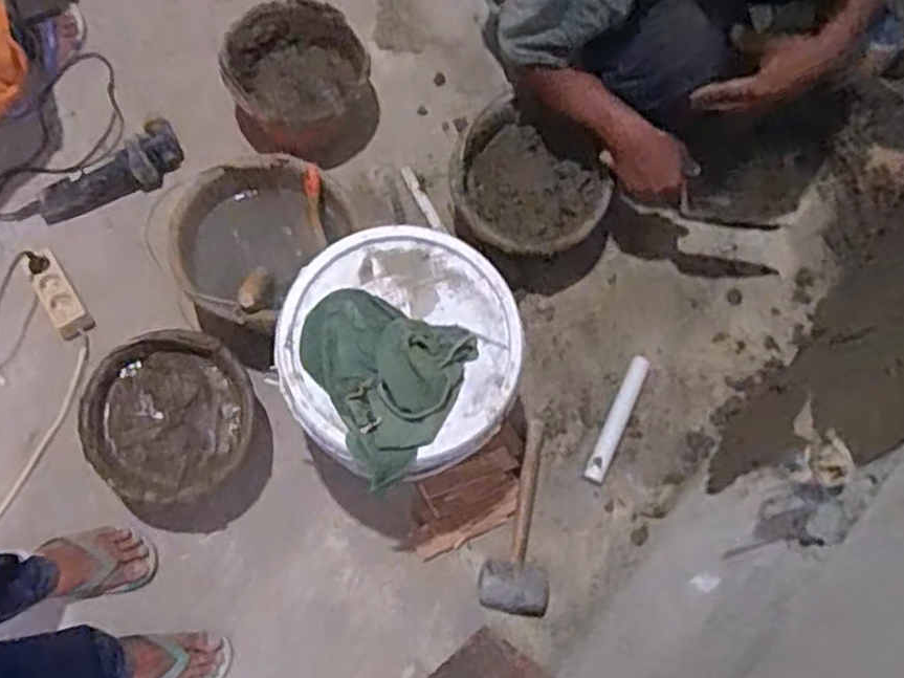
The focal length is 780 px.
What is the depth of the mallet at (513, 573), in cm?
120.9
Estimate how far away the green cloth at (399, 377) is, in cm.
95.1
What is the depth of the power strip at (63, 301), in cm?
135.2
